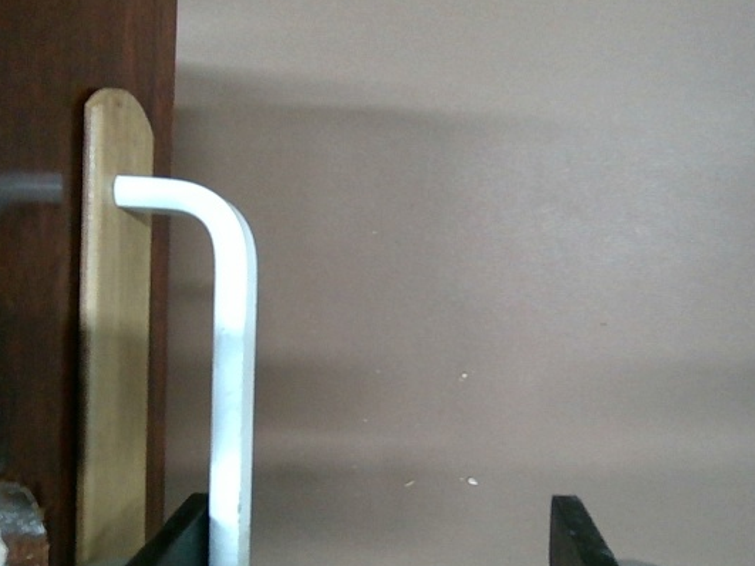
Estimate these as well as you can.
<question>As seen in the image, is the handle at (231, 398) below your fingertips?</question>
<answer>No.</answer>
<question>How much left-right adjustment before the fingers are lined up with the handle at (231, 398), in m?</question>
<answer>Left: 0.036 m.</answer>
